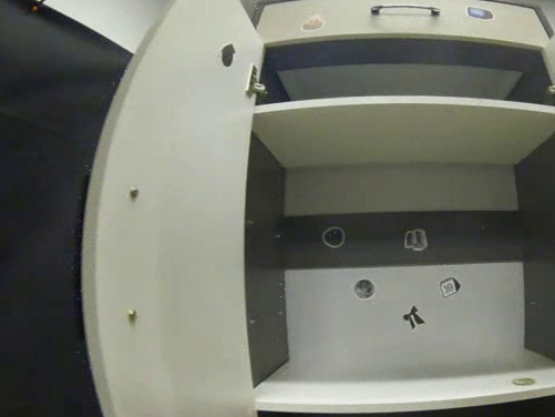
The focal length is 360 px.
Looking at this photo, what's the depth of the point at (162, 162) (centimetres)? 28.6
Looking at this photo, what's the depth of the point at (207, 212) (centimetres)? 36.2
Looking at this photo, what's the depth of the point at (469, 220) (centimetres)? 62.5
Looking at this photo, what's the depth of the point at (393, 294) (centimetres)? 63.0
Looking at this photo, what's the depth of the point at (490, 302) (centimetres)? 57.7
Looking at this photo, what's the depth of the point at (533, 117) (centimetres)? 41.2
